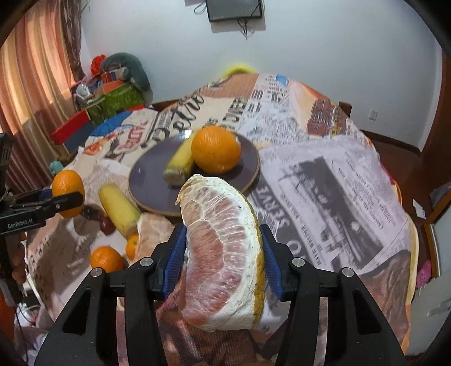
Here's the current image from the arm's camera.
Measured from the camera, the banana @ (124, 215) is 0.173 m away.
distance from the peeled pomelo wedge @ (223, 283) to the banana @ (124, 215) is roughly 0.142 m
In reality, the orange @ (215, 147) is 0.065 m wide.
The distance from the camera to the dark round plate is 0.229 m.
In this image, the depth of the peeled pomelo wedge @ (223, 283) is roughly 0.083 m.
